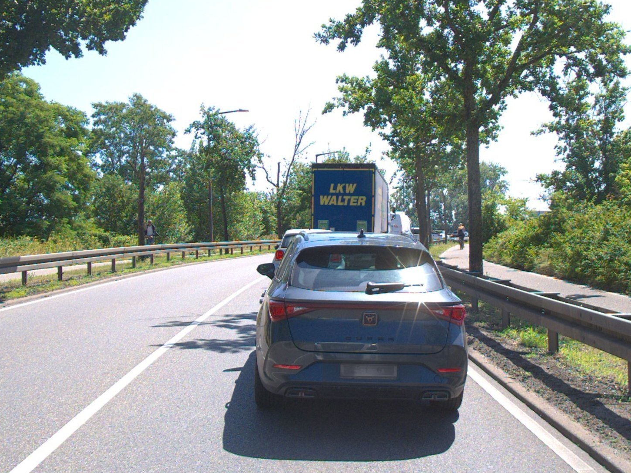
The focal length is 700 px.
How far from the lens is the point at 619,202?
19682 mm

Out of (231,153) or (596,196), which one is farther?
(231,153)

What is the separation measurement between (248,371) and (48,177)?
3571cm

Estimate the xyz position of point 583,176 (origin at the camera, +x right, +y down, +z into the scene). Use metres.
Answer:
(8.55, -1.84, 22.48)

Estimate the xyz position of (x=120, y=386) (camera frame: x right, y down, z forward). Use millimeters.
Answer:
(-1827, 1338, 6575)

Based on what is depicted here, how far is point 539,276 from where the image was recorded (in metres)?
19.1

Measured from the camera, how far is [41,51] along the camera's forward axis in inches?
603

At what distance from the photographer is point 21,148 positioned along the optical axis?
40173 mm

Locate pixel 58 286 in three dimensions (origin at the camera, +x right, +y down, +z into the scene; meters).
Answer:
(-5.89, 1.09, 15.98)

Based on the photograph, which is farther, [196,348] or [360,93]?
[360,93]

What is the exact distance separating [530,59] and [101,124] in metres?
56.3

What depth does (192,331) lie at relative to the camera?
10128 millimetres

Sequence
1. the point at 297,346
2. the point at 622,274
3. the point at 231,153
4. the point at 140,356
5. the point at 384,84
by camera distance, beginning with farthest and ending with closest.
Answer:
the point at 231,153, the point at 384,84, the point at 622,274, the point at 140,356, the point at 297,346

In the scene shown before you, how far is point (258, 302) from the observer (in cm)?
1423

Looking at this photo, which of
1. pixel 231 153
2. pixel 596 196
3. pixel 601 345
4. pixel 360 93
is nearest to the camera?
pixel 601 345

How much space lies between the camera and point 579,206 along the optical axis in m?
22.0

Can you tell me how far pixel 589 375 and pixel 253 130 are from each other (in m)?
34.3

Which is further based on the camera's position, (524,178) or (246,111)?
(246,111)

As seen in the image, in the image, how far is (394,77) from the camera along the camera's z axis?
25.3 m

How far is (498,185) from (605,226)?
18263 millimetres

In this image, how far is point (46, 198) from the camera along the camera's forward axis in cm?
4160

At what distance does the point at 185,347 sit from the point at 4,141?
3924 cm

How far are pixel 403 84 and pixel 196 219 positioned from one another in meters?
31.8
